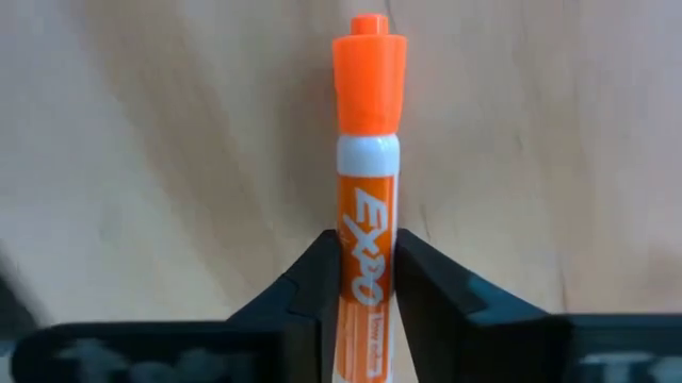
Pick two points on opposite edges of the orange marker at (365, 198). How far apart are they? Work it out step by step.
True size: about 1.5 cm
Edges: (338, 198), (396, 198)
Size in pixels = 396 - 338 = 58 px
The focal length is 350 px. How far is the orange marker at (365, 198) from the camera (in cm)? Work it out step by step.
Distance from the camera = focal length * true size / size in pixels = 350 * 1.5 / 58 = 9.1 cm
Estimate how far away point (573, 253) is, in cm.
12.4
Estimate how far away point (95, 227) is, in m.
0.125
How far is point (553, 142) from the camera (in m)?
0.111
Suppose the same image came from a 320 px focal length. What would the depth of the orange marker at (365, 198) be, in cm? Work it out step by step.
Distance from the camera = focal length * true size / size in pixels = 320 * 1.5 / 58 = 8.3 cm
